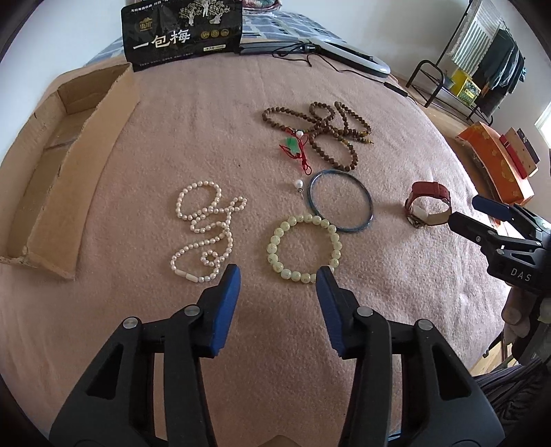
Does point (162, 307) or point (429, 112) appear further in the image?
point (429, 112)

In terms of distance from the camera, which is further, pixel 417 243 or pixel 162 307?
pixel 417 243

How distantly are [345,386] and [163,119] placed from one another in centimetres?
32.5

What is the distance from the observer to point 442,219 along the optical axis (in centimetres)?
19.0

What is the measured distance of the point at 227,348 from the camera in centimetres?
12.3

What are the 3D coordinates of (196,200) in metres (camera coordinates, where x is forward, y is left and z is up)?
(0.169, 0.067, 0.014)

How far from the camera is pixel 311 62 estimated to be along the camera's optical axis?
368mm

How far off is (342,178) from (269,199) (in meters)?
0.084

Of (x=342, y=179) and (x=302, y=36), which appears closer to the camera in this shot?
(x=342, y=179)

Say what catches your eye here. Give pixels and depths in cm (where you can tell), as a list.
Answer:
- open box (65, 165)
- blue bangle (341, 201)
- pearl necklace (205, 228)
- pale green bead bracelet (305, 246)
- loose pearl earring (298, 185): 19.0 cm
- brown bead strands (327, 137)

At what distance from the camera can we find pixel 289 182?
19.5 cm

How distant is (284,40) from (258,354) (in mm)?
706

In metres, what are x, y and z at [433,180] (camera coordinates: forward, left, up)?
(0.255, -0.239, 0.056)

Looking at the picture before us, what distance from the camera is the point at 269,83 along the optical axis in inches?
11.12

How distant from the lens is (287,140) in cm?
22.1

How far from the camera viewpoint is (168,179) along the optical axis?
0.173 m

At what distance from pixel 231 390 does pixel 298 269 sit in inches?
4.19

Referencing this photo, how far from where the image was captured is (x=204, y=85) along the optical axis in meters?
0.255
